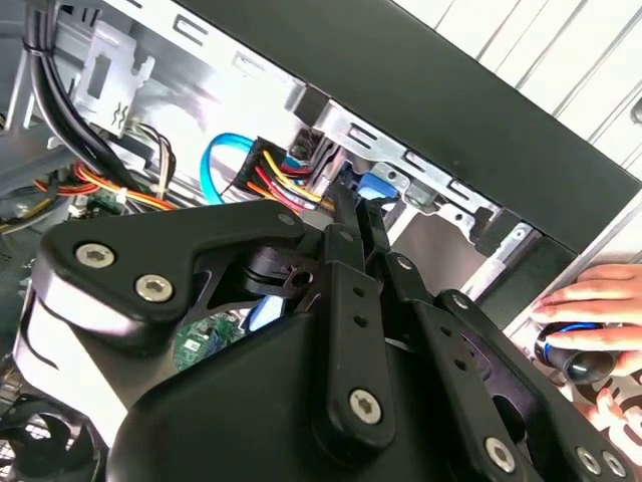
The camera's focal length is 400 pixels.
Q: Camera-to-surface at (527, 391) range? Write numbers in words.
A: Nine centimetres.
Q: depth from camera for the surface at (254, 346)
Write numbers in words.
A: Seven centimetres.
Q: Please report the distance between the lens and the surface at (535, 312). Write numbers in words.
A: Thirty-eight centimetres.
Q: Estimate, in the real 3D scene, the distance from the surface at (535, 312) to the surface at (479, 400). Write numbers in words.
A: Thirty-five centimetres.
Q: Estimate how far from the lens the surface at (80, 267) is. Write numbers in words.
A: Seven centimetres.
